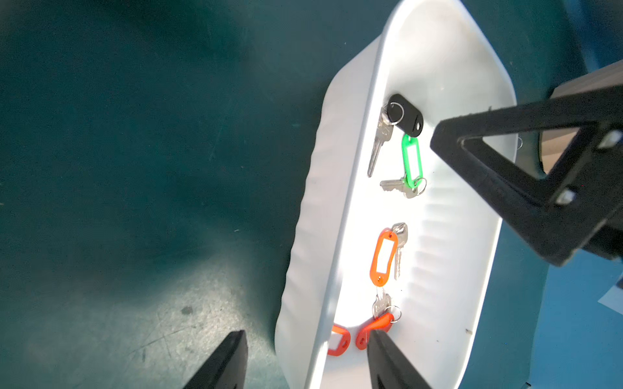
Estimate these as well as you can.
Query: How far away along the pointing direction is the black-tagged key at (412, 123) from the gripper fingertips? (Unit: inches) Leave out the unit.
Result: 4.6
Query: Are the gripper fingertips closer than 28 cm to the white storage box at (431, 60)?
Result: yep
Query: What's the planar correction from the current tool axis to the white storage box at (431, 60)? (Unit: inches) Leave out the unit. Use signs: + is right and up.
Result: [2.8, 4.0]
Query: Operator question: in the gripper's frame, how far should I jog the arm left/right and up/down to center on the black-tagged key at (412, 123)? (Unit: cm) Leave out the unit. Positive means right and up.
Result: [8.2, 6.5]
